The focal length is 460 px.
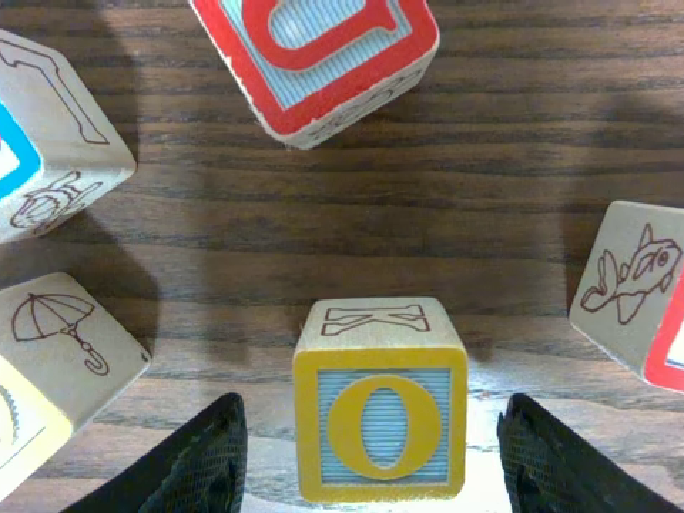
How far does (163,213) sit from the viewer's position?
0.344 feet

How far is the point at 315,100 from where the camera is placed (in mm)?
70

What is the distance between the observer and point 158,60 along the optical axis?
99mm

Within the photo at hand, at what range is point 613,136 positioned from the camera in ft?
0.314

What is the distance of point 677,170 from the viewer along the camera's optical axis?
0.315ft

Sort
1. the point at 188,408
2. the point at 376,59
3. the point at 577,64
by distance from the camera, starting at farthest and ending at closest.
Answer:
the point at 188,408, the point at 577,64, the point at 376,59

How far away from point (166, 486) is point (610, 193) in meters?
0.101

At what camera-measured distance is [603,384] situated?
4.19 inches

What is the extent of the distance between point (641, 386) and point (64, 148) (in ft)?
0.429

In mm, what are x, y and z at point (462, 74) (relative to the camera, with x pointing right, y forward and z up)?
(25, 96, 38)

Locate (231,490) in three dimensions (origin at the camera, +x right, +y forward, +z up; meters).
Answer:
(-0.021, 0.091, -0.046)

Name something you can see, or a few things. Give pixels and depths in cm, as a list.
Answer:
- table (552, 173): 9.8 cm
- umbrella cube (10, 378): 8.1 cm

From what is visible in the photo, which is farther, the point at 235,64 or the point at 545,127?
the point at 545,127

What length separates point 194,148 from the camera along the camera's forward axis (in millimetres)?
102

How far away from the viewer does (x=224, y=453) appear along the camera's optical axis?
0.287 feet

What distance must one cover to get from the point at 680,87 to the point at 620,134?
0.050 feet

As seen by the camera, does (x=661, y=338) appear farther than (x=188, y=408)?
No

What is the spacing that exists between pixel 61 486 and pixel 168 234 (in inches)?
2.83
